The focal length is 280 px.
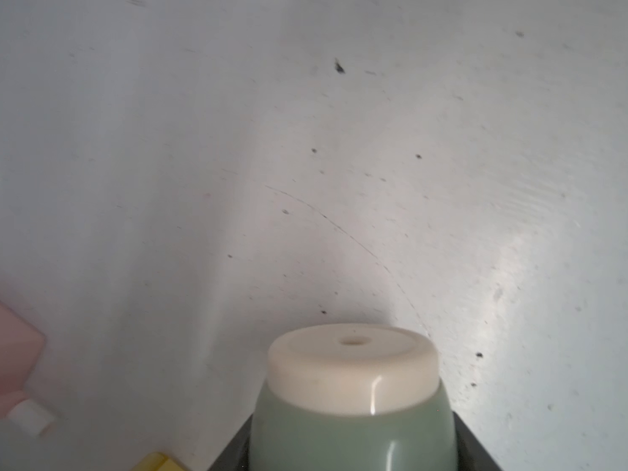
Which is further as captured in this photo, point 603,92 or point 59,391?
point 59,391

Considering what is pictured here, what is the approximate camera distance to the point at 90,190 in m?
0.178

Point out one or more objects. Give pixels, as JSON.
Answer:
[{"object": "green pencil sharpener", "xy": [352, 425]}]

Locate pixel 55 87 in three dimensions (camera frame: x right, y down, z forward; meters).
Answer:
(-0.153, -0.082, 0.185)

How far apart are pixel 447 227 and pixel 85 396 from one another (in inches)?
9.02

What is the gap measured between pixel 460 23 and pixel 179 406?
0.831 feet

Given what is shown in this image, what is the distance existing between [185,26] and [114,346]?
179 mm

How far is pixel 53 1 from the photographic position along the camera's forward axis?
7.36 inches

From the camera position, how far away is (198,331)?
165 millimetres

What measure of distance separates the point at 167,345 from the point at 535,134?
0.754ft

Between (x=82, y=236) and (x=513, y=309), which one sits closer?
(x=513, y=309)

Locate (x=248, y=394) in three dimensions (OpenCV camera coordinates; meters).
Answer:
(-0.036, 0.085, 0.160)

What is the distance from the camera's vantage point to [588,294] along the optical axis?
138 millimetres

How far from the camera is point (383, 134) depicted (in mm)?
155

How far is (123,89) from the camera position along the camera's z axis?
17.8 cm

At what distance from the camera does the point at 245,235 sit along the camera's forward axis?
0.537ft

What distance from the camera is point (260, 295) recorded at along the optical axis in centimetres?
16.1
